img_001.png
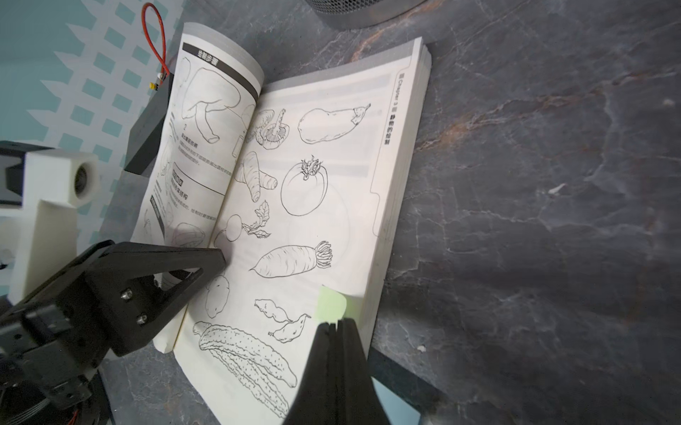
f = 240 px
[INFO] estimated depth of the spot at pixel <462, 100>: 14.3 cm.
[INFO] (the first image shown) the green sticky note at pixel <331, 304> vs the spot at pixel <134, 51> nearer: The green sticky note at pixel <331, 304>.
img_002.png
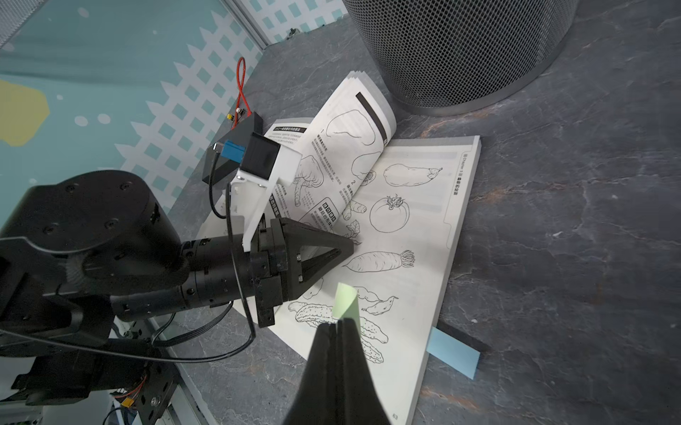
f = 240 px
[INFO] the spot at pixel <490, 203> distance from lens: 23.4 cm.
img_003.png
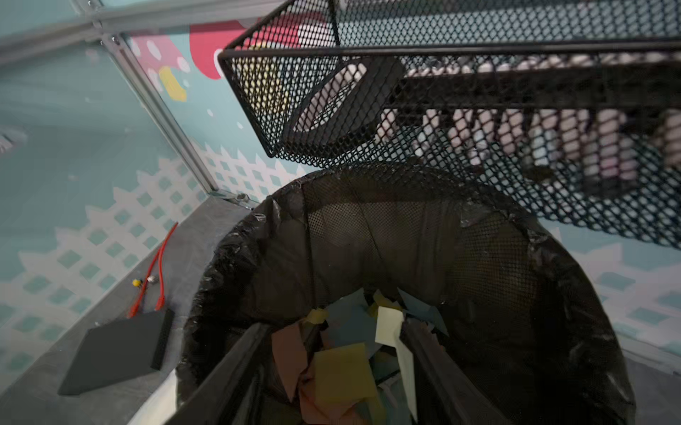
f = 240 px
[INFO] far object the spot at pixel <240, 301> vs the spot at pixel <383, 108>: The spot at pixel <240, 301>.
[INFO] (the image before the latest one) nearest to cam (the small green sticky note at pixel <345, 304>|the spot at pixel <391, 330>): The small green sticky note at pixel <345, 304>.
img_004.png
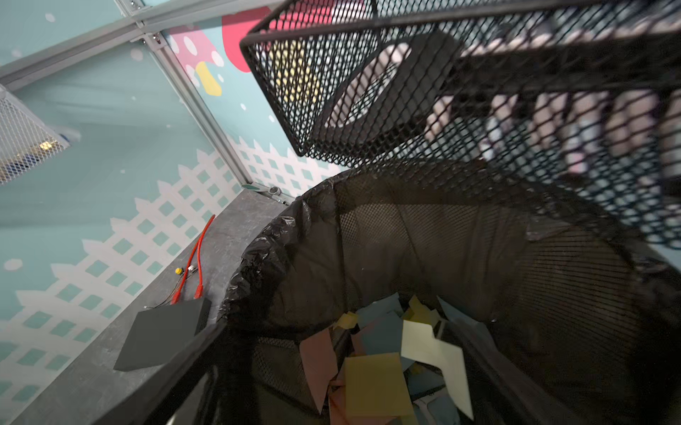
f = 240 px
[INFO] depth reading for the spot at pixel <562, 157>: 10.0 cm.
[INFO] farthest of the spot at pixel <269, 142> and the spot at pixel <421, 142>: The spot at pixel <269, 142>.
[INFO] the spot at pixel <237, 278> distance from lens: 18.6 cm.
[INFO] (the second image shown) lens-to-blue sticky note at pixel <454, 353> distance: 19.1 cm.
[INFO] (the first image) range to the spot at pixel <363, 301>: 13.2 cm.
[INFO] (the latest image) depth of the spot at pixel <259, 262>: 19.8 cm.
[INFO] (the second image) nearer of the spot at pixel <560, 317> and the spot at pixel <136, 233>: The spot at pixel <136, 233>.
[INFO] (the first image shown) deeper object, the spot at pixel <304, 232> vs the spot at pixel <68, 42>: The spot at pixel <68, 42>.
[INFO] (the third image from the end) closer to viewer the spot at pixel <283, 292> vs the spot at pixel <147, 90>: The spot at pixel <283, 292>.
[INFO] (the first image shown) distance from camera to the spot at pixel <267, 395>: 15.6 cm.
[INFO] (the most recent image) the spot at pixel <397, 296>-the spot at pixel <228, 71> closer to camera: The spot at pixel <397, 296>.
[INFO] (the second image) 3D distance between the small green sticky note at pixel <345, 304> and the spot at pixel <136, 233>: 13.2 cm.
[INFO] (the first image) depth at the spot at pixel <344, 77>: 19.0 cm.
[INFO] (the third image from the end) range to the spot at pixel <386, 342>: 22.0 cm.
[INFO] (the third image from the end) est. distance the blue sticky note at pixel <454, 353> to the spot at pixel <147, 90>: 77.2 cm.
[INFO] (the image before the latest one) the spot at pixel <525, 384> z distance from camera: 16.7 cm.
